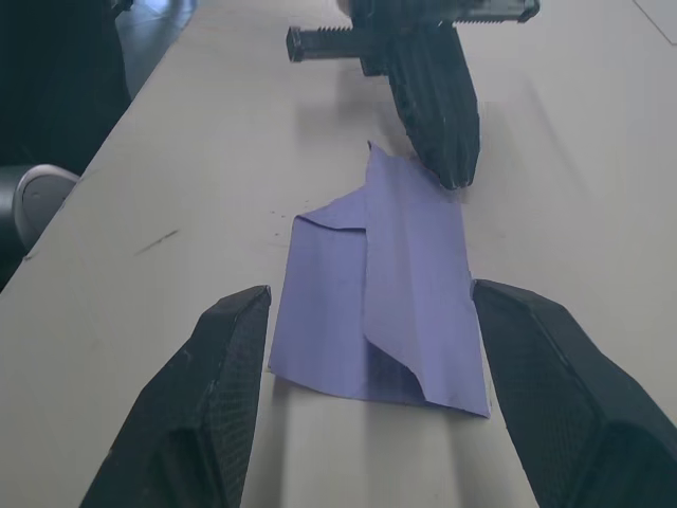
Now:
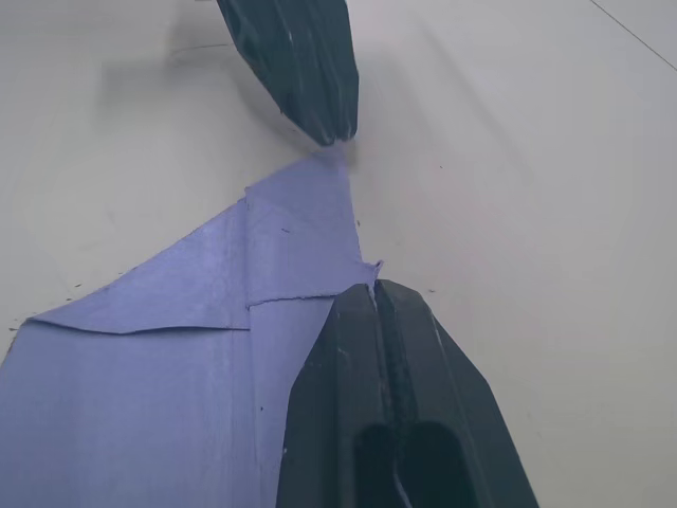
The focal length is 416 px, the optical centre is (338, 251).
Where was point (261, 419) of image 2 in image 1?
[397, 282]
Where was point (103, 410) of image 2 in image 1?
[315, 263]
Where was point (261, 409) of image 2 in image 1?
[397, 277]
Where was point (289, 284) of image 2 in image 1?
[414, 218]
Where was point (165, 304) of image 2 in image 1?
[345, 218]
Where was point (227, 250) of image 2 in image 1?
[378, 195]
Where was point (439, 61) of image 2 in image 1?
[525, 90]
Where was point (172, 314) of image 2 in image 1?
[349, 224]
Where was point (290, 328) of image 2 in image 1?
[414, 241]
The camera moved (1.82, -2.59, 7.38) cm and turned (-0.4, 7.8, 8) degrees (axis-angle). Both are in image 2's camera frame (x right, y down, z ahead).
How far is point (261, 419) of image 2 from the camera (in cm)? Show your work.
Same point in image 1: (397, 282)
Lens distortion: small
Corrected for the turn = (397, 282) rotated by (0.4, -7.8, -8) degrees = (344, 274)
Disparity in y = 274 - 419 = -145 px
Pixels from centre = 274 - 251 = 23 px
Depth = (focal length * move down - pixels from centre * move ahead) / disparity = (416 * (-2.59) - 23 * 7.38) / (-145) = (-1077.44 - 169.74) / (-145) = -1247.18 / (-145) = 8.6 cm
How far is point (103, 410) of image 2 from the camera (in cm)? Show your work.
Same point in image 1: (315, 263)
Lens distortion: small
Corrected for the turn = (315, 263) rotated by (0.4, -7.8, -8) degrees = (259, 267)
Disparity in x = 259 - 103 = 156 px
Pixels from centre = 259 - 338 = -79 px
Depth = (focal length * move right - pixels from centre * move ahead) / disparity = (416 * 1.82 - (-79) * 7.38) / 156 = (757.12 - (-583.02)) / 156 = 1340.14 / 156 = 8.6 cm
